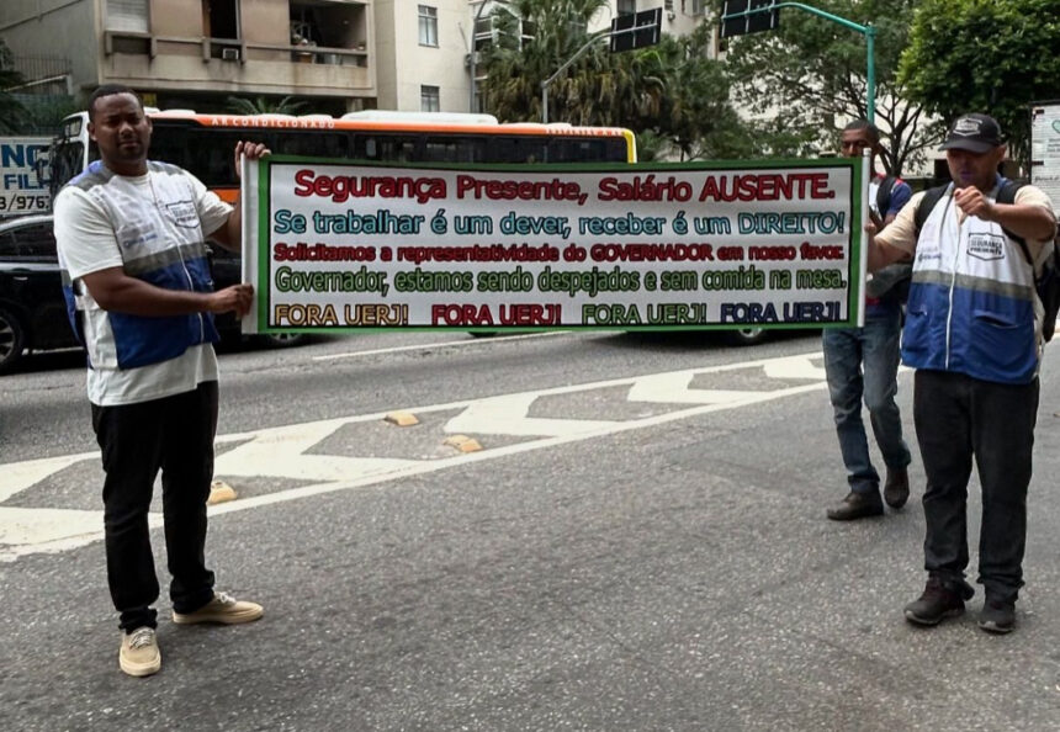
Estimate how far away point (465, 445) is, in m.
7.23
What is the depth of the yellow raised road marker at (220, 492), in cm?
607.8
